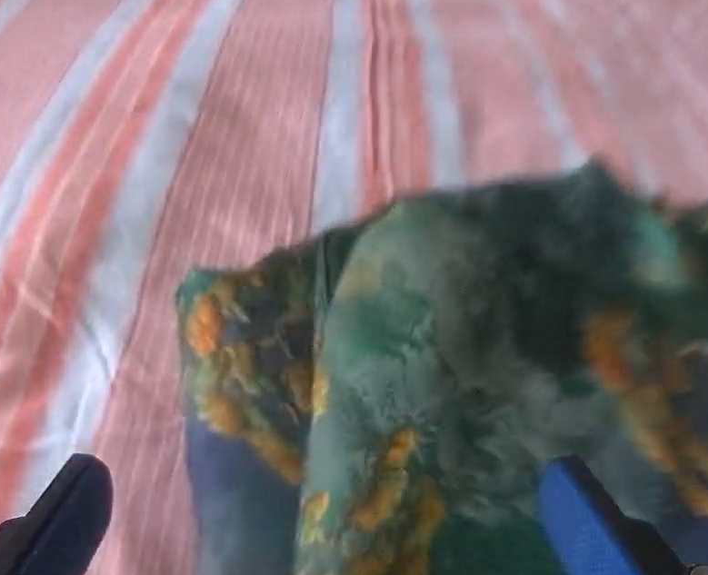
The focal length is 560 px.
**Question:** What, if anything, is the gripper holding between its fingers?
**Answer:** The gripper does not appear to be holding anything between its fingers, which are wide apart.

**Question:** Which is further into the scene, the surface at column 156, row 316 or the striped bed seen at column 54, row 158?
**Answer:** the striped bed seen at column 54, row 158

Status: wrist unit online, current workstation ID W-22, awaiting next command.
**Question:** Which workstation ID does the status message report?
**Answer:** The status message reports workstation ID W-22.

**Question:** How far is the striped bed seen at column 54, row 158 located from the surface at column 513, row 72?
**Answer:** 386 millimetres

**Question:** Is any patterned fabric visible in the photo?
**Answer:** Yes, it is.

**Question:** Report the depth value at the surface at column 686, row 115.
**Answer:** 524 millimetres

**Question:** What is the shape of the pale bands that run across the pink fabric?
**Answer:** Long, narrow strips.

